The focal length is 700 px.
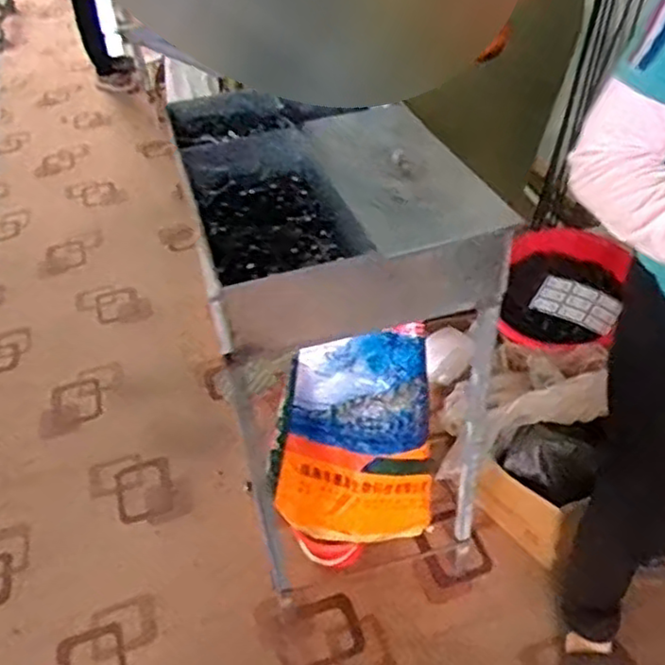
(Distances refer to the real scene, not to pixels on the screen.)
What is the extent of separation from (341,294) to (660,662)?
1042mm

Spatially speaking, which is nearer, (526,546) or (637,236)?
(637,236)

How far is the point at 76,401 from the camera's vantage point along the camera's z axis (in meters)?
2.12

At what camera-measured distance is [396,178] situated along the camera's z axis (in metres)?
1.00

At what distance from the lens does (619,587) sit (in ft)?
3.91

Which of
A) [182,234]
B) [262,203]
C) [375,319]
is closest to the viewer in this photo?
[375,319]

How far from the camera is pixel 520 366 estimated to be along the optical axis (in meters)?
1.63

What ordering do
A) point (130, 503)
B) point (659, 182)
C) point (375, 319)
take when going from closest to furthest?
point (659, 182)
point (375, 319)
point (130, 503)

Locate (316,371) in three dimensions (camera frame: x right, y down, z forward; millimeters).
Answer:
(-32, 82, 1451)

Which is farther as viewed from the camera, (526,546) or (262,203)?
(526,546)

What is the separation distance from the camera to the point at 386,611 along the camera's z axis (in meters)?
1.49

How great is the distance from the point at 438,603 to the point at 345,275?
905mm

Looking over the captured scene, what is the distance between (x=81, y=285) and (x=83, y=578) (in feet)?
4.53

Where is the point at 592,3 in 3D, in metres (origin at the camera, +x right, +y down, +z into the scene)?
(0.716, -0.906, 1.919)

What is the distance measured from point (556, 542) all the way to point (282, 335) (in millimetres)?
897

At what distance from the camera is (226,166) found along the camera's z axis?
1.16 meters

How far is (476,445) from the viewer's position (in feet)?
4.16

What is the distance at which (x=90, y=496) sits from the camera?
1.81 metres

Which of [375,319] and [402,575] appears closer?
[375,319]

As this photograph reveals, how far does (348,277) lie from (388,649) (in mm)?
944

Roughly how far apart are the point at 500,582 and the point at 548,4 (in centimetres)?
120.2

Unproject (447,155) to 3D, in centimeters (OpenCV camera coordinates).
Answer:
(16.2, -24.9, 98.2)

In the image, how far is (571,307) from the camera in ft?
5.62
